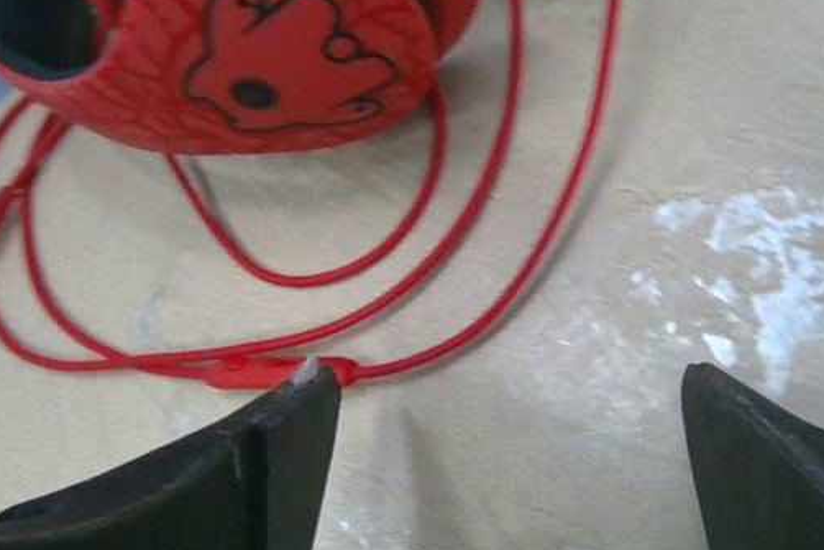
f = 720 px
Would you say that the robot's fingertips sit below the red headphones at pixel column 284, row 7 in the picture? Yes.
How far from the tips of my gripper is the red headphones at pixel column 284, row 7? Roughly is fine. 3 inches.
